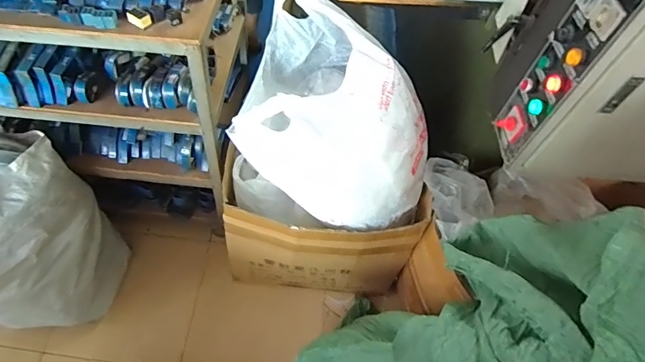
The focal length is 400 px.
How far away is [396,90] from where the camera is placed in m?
1.019

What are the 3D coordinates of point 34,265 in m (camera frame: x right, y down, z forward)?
(-0.862, 0.253, 1.112)

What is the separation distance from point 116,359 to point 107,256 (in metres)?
0.352

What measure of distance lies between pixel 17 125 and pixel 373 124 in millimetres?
1196

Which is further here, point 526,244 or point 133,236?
point 133,236

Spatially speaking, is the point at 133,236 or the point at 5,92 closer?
the point at 5,92

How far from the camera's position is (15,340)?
4.092ft

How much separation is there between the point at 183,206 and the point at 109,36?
0.782 metres

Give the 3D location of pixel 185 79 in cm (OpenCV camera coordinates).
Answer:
(-38.8, -28.8, 106.7)

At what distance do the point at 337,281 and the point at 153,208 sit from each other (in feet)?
2.477

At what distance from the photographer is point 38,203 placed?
106.9 cm

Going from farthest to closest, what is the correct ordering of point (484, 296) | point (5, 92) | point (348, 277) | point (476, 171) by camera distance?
1. point (348, 277)
2. point (476, 171)
3. point (5, 92)
4. point (484, 296)

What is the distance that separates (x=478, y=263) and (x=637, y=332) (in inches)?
13.77

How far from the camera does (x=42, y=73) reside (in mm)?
995

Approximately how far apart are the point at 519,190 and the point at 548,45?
471 mm

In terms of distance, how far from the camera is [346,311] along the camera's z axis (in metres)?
1.532

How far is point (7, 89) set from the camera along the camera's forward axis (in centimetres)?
97.0

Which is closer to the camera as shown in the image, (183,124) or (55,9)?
(55,9)

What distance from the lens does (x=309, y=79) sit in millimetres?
1284

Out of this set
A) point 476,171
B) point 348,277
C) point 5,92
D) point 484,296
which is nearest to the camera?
point 484,296

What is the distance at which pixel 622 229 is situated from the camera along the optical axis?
0.563 meters

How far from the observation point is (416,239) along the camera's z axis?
3.934ft

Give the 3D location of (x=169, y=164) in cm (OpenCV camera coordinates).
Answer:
(-54.1, -5.8, 134.2)
